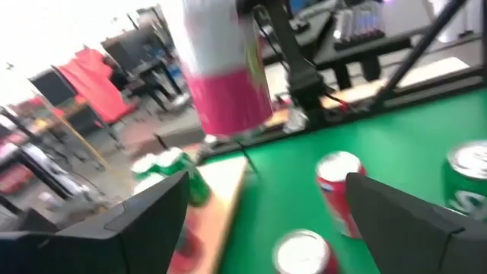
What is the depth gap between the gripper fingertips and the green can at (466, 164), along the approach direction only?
roughly 12.5 centimeters
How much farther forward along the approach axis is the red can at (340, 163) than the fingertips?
roughly 20.2 centimeters
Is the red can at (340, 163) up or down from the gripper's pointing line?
down
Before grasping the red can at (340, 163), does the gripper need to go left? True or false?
false
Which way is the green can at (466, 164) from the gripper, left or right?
right
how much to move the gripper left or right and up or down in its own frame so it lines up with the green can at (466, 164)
right: 21.0 centimeters; down: 5.2 centimeters
